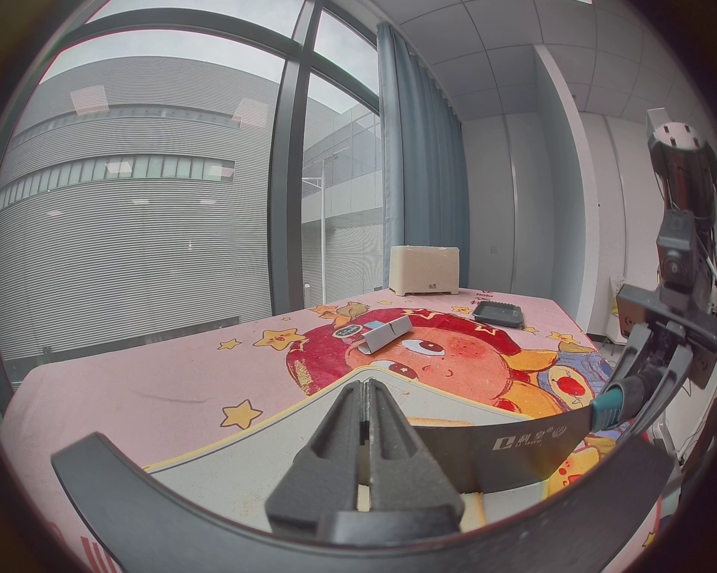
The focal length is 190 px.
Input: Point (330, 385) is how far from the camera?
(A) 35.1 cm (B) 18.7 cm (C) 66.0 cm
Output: (B)
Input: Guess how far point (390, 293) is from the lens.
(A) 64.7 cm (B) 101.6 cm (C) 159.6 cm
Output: (A)
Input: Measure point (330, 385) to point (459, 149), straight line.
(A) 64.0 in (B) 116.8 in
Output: (B)
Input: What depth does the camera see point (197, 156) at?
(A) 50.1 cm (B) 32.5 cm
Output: (A)
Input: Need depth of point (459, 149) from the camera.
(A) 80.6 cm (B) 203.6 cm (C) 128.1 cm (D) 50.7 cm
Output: (B)
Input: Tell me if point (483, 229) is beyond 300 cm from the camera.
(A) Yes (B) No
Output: (B)
